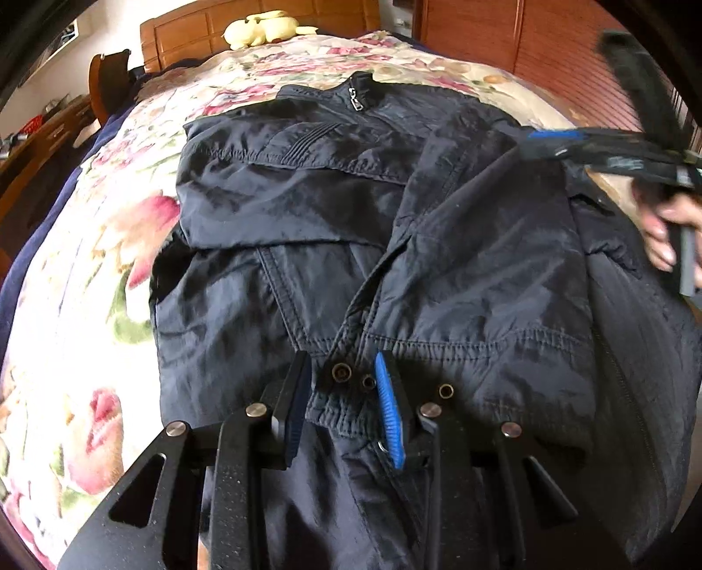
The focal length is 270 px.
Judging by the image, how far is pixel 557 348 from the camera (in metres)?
0.095

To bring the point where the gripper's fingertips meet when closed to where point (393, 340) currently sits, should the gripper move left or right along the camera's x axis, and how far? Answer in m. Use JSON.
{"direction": "right", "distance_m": 0.023}

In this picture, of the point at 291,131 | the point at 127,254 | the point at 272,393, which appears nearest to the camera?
the point at 272,393

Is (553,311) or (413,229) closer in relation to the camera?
(553,311)

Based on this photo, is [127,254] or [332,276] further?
[127,254]

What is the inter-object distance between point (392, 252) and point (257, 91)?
0.546m

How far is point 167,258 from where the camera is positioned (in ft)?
0.515

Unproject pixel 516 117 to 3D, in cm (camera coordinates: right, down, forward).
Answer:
(35.9, -37.1, 38.8)

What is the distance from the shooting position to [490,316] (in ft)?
0.400

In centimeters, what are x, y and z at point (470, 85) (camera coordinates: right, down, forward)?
(32.5, -54.1, 48.5)

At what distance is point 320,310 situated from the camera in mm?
142

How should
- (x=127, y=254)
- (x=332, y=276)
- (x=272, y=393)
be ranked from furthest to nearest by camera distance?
(x=127, y=254) → (x=332, y=276) → (x=272, y=393)

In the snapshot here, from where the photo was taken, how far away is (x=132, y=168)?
30.3 centimetres

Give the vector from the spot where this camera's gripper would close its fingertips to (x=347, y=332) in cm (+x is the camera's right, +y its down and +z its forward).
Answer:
(0.2, -1.6, 0.2)

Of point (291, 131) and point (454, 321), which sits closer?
point (454, 321)

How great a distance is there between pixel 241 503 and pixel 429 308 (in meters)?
0.117

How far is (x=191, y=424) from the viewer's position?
10.2 centimetres

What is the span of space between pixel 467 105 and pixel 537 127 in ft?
0.733

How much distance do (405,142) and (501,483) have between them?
0.942 feet

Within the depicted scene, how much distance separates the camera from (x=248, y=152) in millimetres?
214

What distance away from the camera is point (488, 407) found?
0.097m

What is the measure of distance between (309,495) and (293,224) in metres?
0.151

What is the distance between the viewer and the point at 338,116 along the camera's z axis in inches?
11.43

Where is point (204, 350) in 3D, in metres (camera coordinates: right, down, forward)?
(-0.072, 0.029, 0.124)

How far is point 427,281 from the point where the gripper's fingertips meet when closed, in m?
0.060

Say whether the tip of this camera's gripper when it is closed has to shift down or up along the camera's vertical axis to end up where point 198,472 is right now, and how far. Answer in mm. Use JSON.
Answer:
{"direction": "down", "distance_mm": 20}

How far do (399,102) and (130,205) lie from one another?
38.6 centimetres
